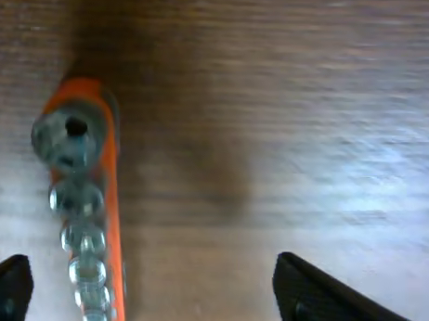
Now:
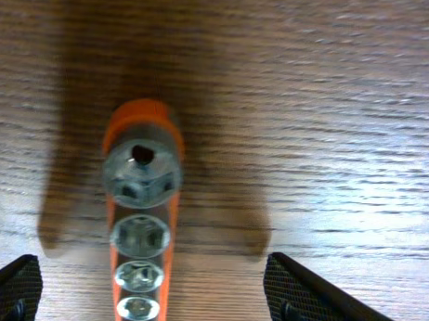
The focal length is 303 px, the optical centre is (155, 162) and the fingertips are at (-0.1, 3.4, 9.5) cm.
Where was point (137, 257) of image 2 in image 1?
[79, 221]
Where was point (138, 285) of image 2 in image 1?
[88, 251]
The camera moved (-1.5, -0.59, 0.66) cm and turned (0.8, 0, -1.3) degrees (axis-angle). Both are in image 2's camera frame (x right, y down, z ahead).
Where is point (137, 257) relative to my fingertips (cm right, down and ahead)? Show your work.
Same point in image 1: (79, 221)
Lens distortion: small
Corrected for the turn = (79, 221) rotated by (-0.8, 0, 1.3) degrees = (77, 224)
Parallax in x = 77 - 137 = -60 px
Pixels from centre = 77 - 155 = -78 px
Depth = (focal length · move right - pixels from centre · move ahead) / parallax = (303 · (-1.5) - (-78) · 0.66) / (-60) = (-454.5 - (-51.48)) / (-60) = -403.02 / (-60) = 6.7 cm
Right of the camera = (x - centre x) · depth / focal length = (137 - 155) · 6.7 / 303 = -0.4 cm
Down from the camera = (y - centre y) · depth / focal length = (257 - 162) · 6.7 / 303 = 2.1 cm
From the fingertips = (right, down, depth) - fingertips = (-0.4, 2.1, 6.7) - (-0.1, 3.4, 9.5) = (-0.3, -1.3, -2.8) cm
If I closed now, would that point be between the fingertips? no
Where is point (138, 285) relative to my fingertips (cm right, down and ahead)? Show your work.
Same point in image 1: (88, 251)
Lens distortion: small
Corrected for the turn = (88, 251) rotated by (-0.8, 0, 1.3) degrees = (86, 254)
Parallax in x = 86 - 138 = -52 px
Pixels from centre = 86 - 155 = -69 px
Depth = (focal length · move right - pixels from centre · move ahead) / parallax = (303 · (-1.5) - (-69) · 0.66) / (-52) = (-454.5 - (-45.54)) / (-52) = -408.96 / (-52) = 7.9 cm
Right of the camera = (x - centre x) · depth / focal length = (138 - 155) · 7.9 / 303 = -0.4 cm
Down from the camera = (y - centre y) · depth / focal length = (285 - 162) · 7.9 / 303 = 3.2 cm
From the fingertips = (right, down, depth) - fingertips = (-0.4, 3.2, 7.9) - (-0.1, 3.4, 9.5) = (-0.3, -0.2, -1.6) cm
If I closed now, would that point be between the fingertips? yes
